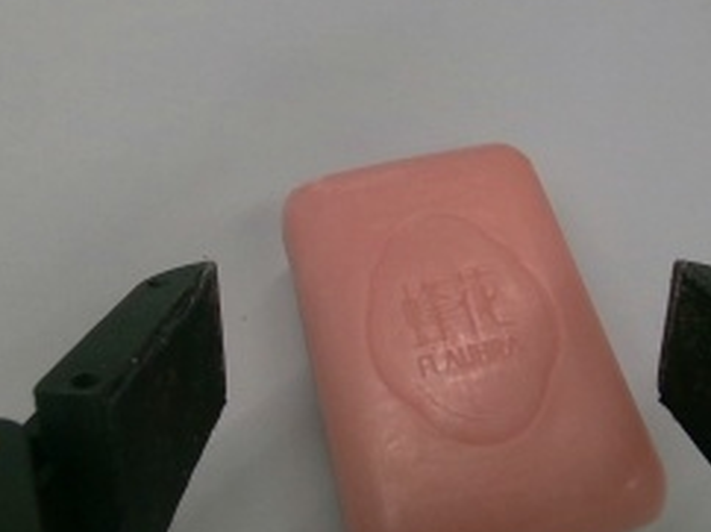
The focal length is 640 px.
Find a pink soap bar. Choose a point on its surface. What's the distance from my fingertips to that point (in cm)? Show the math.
Where the fingertips would meet: pixel (434, 301), depth ≈ 11.2 cm
Pink soap bar: pixel (497, 465), depth ≈ 9.9 cm
Ahead = object depth - fingertip depth = 9.9 - 11.2 = -1.3 cm
Right of the fingertips ≈ 0.9 cm
Down from the fingertips ≈ 2.5 cm
Straight-line distance = √(ahead² + right² + down²) = √((-1.3)² + 0.9² + 2.5²) = 3.0 cm
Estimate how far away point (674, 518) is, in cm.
12.0
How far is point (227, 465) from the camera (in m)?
0.125
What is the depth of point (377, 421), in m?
0.103
